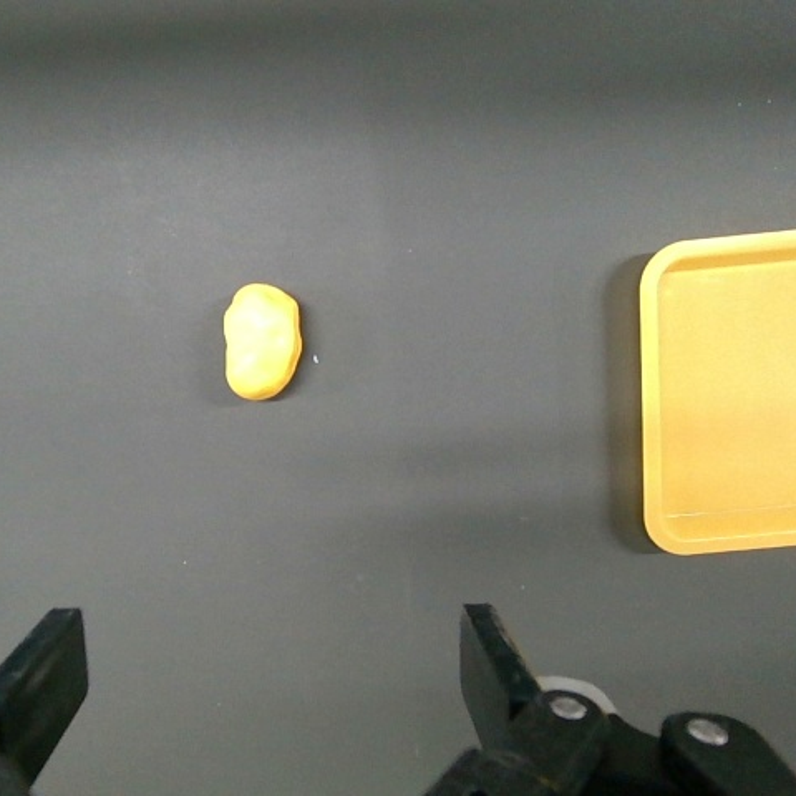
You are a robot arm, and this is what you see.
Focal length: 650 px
Q1. What is the length of the potato at column 262, row 344 at its widest or tallest, whichever is longer?
A1. 94mm

Q2. From this photo, how wide is the potato at column 262, row 344?
A2. 62mm

Q3. Camera distance of the tray at column 750, row 390?
A3. 544mm

Q4. What distance separates the potato at column 262, row 344 from the camera?
A4. 499mm

